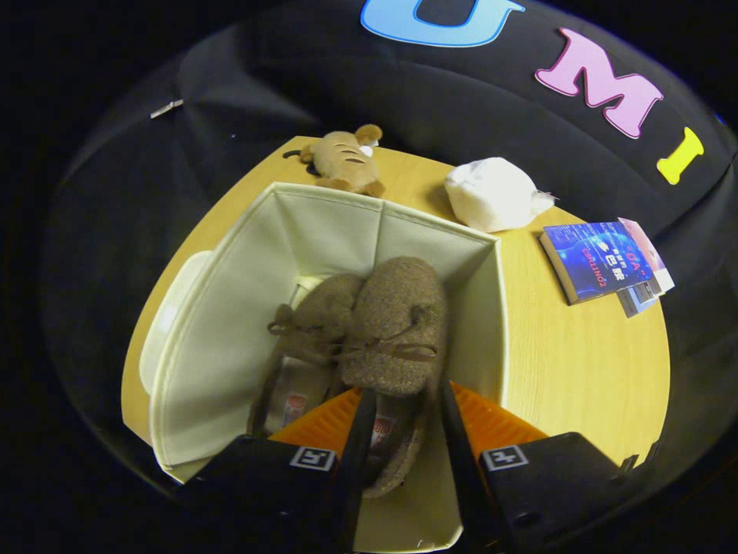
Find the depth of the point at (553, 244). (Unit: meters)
It's about 0.374 m away.
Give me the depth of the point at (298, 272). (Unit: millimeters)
Looks like 279 mm.
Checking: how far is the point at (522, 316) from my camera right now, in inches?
It's about 13.0 in away.
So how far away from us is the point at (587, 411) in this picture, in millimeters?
I'd estimate 234 mm.
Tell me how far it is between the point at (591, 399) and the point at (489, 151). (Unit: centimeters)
I get 65.6 cm.
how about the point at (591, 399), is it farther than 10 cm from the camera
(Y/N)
Y
